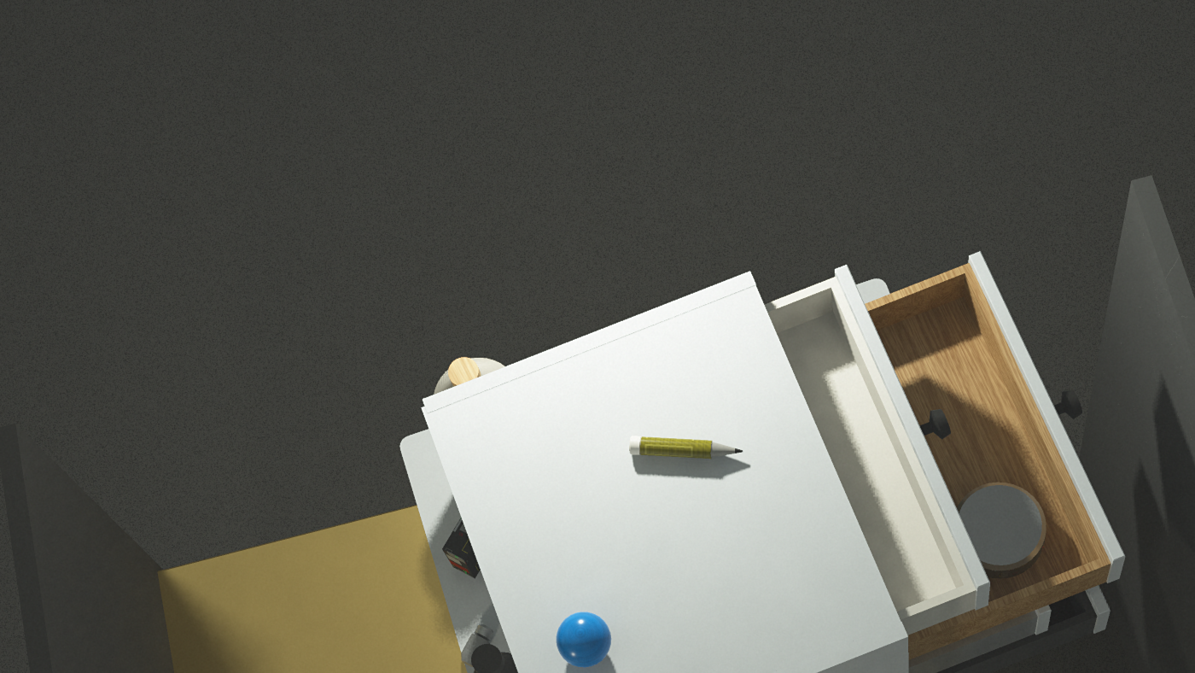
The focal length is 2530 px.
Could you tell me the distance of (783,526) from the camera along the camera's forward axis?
2.196m

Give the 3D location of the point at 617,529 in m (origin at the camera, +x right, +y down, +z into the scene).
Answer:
(0.018, 0.169, 2.212)

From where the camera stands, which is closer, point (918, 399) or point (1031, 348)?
point (918, 399)

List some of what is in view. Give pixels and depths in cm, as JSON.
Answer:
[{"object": "plug", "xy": [475, 640], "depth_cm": 266.4}, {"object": "ball", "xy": [583, 639], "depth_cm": 213.2}]

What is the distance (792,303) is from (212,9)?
1.654 m

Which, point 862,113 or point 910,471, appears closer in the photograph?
point 910,471

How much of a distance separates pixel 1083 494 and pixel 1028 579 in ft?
0.347

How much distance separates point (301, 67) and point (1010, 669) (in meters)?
1.329

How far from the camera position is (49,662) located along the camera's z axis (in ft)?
7.367

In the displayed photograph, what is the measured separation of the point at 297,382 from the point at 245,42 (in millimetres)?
542

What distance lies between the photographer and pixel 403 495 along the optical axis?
340.5 cm

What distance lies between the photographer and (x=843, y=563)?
7.144ft

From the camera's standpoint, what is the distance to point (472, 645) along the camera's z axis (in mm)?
2663

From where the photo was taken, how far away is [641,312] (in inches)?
136.23

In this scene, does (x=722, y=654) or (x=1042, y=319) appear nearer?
(x=722, y=654)

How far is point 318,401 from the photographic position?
136.57 inches

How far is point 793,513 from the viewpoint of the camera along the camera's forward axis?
2.199 meters

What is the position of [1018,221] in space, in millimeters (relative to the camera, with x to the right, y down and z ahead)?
(574, -156, 3443)
